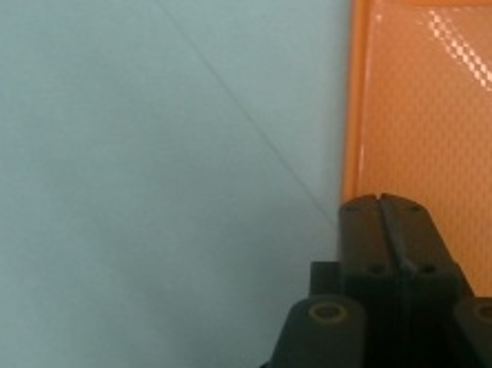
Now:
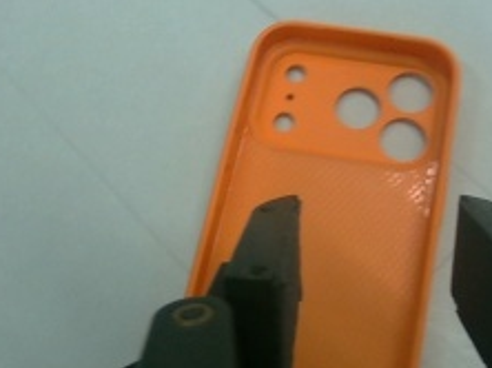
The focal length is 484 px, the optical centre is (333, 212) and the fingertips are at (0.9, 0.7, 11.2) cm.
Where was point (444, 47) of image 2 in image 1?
out of view
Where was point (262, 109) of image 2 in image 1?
out of view
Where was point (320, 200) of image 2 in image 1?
out of view
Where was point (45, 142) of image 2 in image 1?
out of view
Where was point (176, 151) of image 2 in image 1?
[280, 0]
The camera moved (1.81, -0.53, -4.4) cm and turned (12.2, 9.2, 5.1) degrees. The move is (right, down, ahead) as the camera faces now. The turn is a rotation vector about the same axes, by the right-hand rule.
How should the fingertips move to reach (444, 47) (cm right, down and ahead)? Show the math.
Match in image 1: out of view, so can't triangulate
Estimated depth ≈ 17.7 cm
Right of the camera = (x − centre x) × depth / focal length = (444 − 333) × 17.7 / 484 = 4.1 cm
Down from the camera = (y − centre y) × depth / focal length = (47 − 212) × 17.7 / 484 = -6.0 cm
Offset = (right, down, depth) − fingertips = (4.1, -6.0, 17.7) − (0.9, 0.7, 11.2) = (3.2, -6.7, 6.5) cm
Between the fingers? no
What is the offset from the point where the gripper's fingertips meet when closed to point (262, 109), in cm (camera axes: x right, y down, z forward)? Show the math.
Match in image 1: out of view, so can't triangulate
Estimated depth ≈ 18.0 cm
Right of the camera = (x − centre x) × depth / focal length = (262 − 333) × 18.0 / 484 = -2.6 cm
Down from the camera = (y − centre y) × depth / focal length = (109 − 212) × 18.0 / 484 = -3.8 cm
Offset = (right, down, depth) − fingertips = (-2.6, -3.8, 18.0) − (0.9, 0.7, 11.2) = (-3.5, -4.5, 6.8) cm
Between the fingers? no
